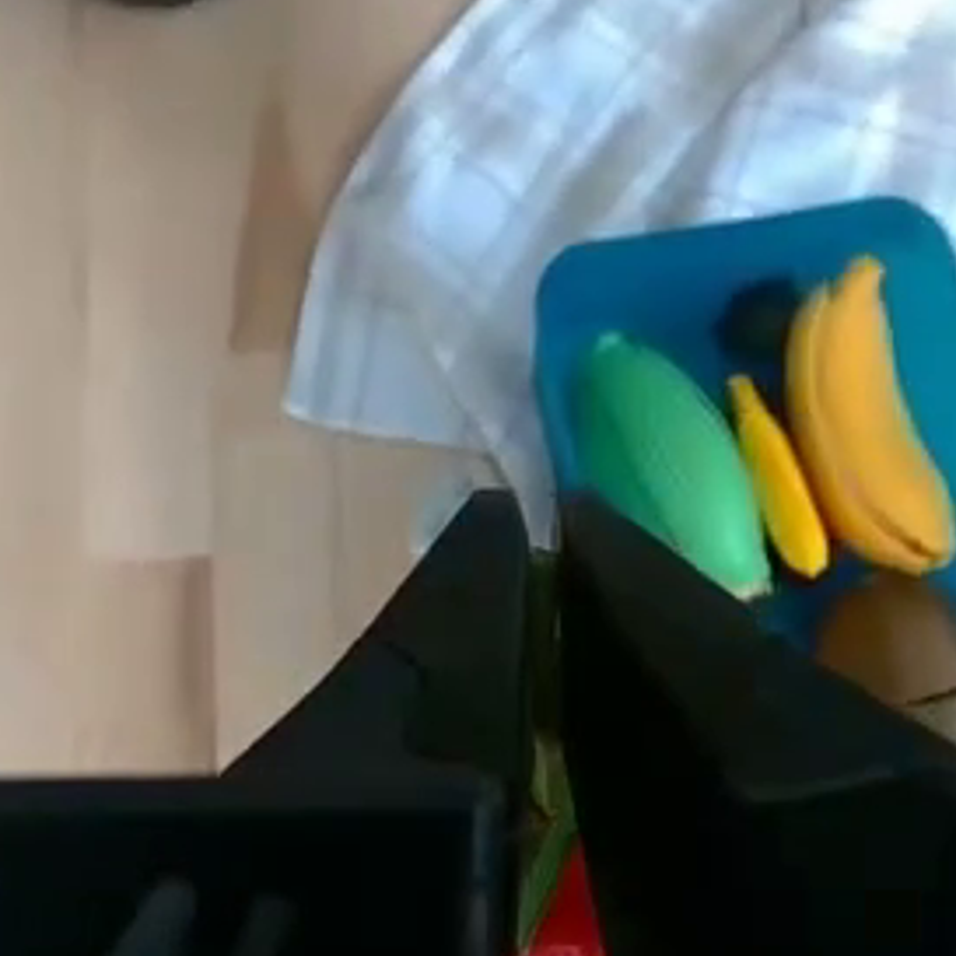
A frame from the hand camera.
Question: To slide the yellow banana toward the centre of the photo, which side of it should I push, right or left?
Answer: right

Question: Suppose the yellow banana gets flicked horizontally so it leaves the picture as soon as possible. Does it go left or right?
Answer: right

Question: Would it be wrong to say the green fruit at (670, 463) is in the left half of the picture?
Answer: yes

